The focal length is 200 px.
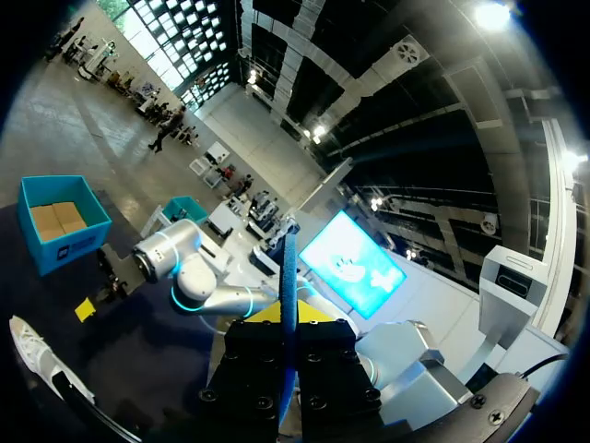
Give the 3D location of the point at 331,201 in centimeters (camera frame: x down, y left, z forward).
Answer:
(-108.8, -168.8, 855.1)

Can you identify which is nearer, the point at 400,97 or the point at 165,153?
the point at 400,97

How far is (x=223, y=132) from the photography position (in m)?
7.98

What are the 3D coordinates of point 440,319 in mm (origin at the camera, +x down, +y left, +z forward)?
(1031, -1615, 1508)

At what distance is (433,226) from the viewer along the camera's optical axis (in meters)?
6.20

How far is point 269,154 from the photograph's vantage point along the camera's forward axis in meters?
8.47

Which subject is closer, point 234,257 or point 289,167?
point 234,257

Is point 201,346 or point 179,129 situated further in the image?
point 179,129

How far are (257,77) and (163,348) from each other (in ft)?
33.25

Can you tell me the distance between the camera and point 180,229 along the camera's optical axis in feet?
1.42

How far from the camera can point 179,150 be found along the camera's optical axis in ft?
21.86

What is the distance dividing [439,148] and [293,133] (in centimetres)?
657.8

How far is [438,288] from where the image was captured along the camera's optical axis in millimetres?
1884

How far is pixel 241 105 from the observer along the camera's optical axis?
26.346 ft

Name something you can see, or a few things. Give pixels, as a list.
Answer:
- insole (288, 277)

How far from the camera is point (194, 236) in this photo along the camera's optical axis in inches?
17.97

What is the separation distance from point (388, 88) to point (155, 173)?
6.23 meters

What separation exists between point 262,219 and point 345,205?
430.3 cm
